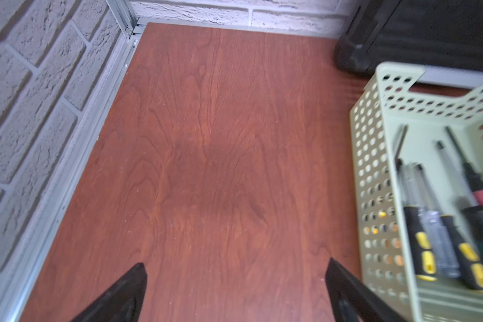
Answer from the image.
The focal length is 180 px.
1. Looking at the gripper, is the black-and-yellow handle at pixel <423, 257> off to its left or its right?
Right.
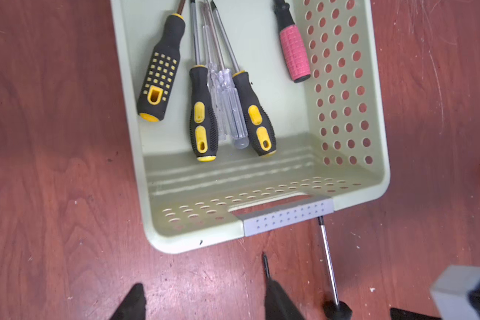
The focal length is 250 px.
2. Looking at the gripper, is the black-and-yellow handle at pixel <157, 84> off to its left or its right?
Left.
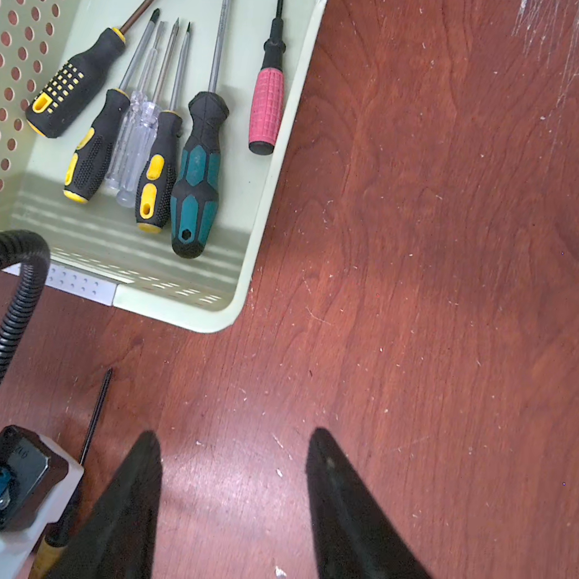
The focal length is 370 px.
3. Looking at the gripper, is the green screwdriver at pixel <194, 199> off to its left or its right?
Left.
